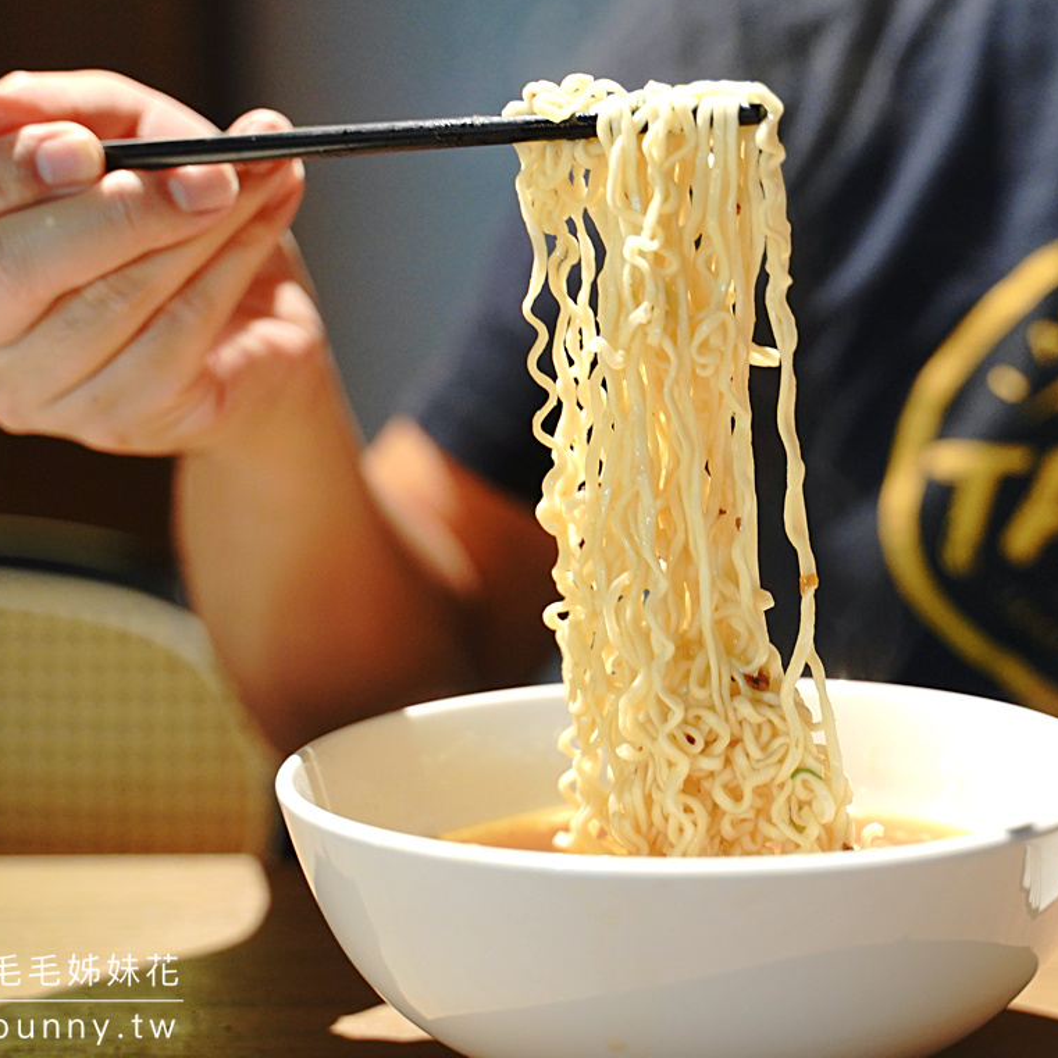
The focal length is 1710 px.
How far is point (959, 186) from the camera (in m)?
0.620
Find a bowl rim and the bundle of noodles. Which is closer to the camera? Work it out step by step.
Bowl rim: pixel (681, 865), depth ~ 31.9 cm
Bundle of noodles: pixel (673, 474), depth ~ 41.1 cm
Comparison: 31.9 < 41.1
Answer: bowl rim
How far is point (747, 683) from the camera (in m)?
0.409
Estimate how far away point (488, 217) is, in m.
0.631
